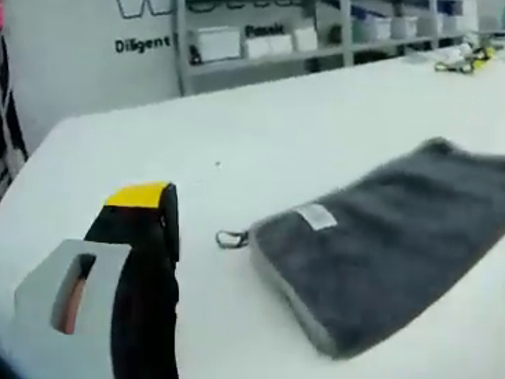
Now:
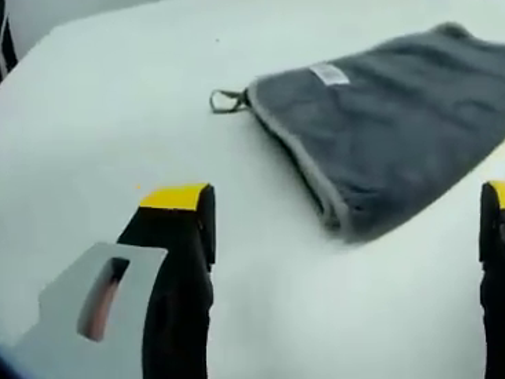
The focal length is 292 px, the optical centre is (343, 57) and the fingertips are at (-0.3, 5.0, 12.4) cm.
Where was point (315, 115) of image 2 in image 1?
[305, 261]
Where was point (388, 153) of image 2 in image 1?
[366, 296]
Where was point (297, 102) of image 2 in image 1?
[290, 249]
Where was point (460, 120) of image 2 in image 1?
[434, 254]
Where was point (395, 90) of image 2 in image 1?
[377, 228]
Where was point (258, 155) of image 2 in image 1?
[259, 292]
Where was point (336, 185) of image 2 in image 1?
[323, 325]
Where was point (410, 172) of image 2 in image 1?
[384, 310]
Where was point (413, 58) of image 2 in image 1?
[396, 188]
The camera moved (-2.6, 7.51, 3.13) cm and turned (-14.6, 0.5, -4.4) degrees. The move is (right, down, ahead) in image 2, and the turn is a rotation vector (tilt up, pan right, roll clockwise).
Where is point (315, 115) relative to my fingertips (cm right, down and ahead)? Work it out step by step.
In image 1: (305, 261)
Lens distortion: too large to triangulate
Depth ≈ 22.0 cm
Right of the camera = (x - centre x) × depth / focal length = (315 - 343) × 22.0 / 292 = -2.1 cm
Down from the camera = (y - centre y) × depth / focal length = (115 - 57) × 22.0 / 292 = 4.4 cm
From the fingertips = (right, down, depth) - fingertips = (-2.1, 4.4, 22.0) - (-0.3, 5.0, 12.4) = (-1.8, -0.6, 9.6) cm
Between the fingers? no
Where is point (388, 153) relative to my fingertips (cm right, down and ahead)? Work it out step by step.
In image 1: (366, 296)
Lens distortion: noticeable, but triangulation still works here
With the camera's turn undone = (366, 296) rotated by (14.6, -0.5, 4.4) degrees = (347, 192)
Disparity in x = 347 - 388 = -41 px
Pixels from centre = 347 - 343 = 4 px
Depth = (focal length × move right - pixels from centre × move ahead) / disparity = (292 × (-2.6) - 4 × 3.13) / (-41) = (-759.2 - 12.52) / (-41) = -771.72 / (-41) = 18.8 cm
Right of the camera ≈ 3.1 cm
Down from the camera ≈ 6.5 cm
From the fingertips = (right, down, depth) - fingertips = (3.1, 6.5, 18.8) - (-0.3, 5.0, 12.4) = (3.4, 1.5, 6.4) cm
Between the fingers? no
